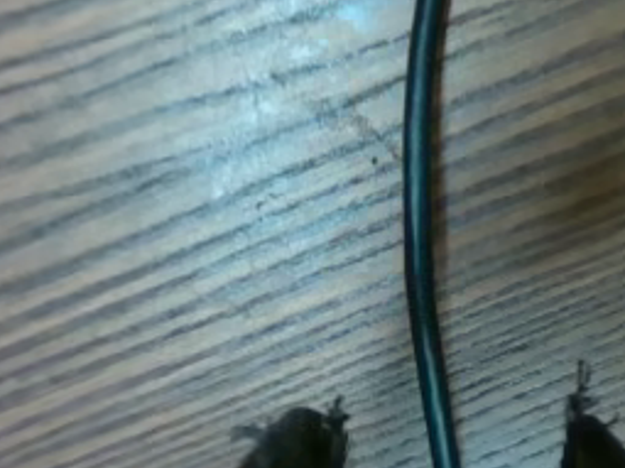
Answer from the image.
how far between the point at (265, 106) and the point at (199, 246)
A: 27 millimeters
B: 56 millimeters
A
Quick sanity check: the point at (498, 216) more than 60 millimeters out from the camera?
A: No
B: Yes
B
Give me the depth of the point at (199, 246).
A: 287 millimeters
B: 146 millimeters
B
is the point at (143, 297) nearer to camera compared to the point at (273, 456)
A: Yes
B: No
B
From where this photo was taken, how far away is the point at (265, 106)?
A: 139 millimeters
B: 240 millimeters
A
